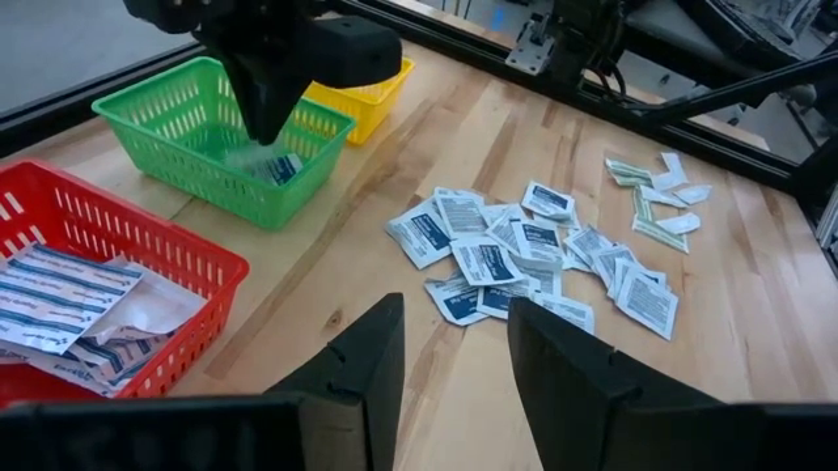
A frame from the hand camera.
hand-cam up/down offset from the gripper's centerline to the yellow basket at 364,102: Up by 4.1 cm.
left/right shift for the striped white-and-blue packet at 62,289: Left by 20.0 cm.
claw tip to the red basket at 62,213 distance: 27.4 cm.
the yellow basket at 364,102 left/right of gripper: Left.
